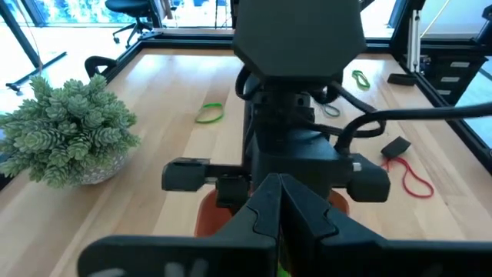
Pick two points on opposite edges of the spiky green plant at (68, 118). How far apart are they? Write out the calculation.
Real size ≈ 12.8 cm
Endpoints: (68, 81), (69, 184)
Apparent size = √((69 - 68)² + (184 - 81)²) = 103 px
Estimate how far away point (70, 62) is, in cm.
260.1
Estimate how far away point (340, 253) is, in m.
0.047
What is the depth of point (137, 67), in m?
0.636
